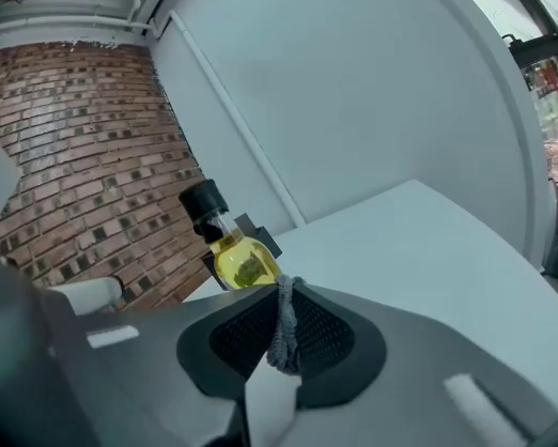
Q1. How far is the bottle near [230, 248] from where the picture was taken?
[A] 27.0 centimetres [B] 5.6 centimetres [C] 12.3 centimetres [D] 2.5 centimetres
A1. [C]

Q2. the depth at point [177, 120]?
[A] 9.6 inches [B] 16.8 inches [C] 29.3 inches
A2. [C]

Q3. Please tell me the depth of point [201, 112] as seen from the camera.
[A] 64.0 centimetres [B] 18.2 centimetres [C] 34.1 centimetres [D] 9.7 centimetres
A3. [A]

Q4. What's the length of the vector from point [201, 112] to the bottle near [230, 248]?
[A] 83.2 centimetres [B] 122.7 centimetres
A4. [A]

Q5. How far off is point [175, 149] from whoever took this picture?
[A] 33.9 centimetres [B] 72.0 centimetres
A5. [B]

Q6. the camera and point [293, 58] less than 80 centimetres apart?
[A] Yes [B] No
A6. [A]

